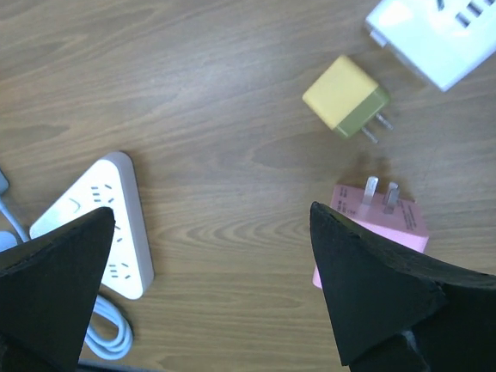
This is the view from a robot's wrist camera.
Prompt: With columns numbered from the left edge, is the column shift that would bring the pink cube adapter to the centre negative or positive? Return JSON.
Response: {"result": "negative"}

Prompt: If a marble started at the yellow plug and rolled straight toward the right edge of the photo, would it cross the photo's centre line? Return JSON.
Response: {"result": "no"}

